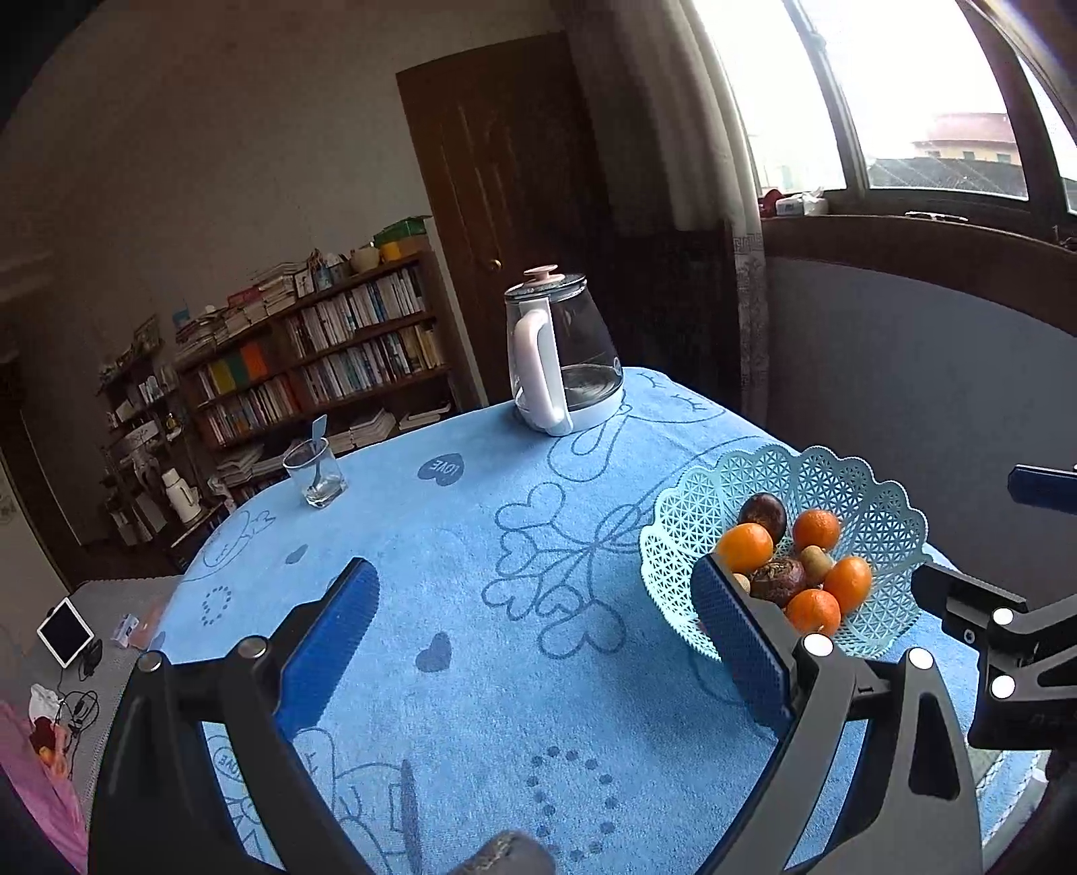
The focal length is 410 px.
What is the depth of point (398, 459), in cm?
57.1
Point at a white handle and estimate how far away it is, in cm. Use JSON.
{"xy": [535, 365], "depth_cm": 43.1}
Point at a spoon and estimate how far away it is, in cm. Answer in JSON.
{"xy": [316, 464], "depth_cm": 48.8}
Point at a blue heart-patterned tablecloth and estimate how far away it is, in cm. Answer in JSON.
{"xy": [470, 558], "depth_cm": 36.2}
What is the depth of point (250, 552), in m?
0.434
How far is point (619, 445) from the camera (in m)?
0.462
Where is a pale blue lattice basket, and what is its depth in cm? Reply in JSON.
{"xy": [882, 518], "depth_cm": 22.4}
